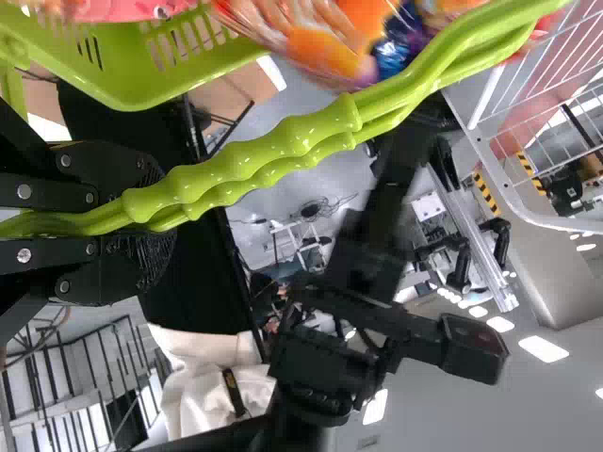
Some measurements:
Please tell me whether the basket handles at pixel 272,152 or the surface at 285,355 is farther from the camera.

I'd go with the surface at 285,355.

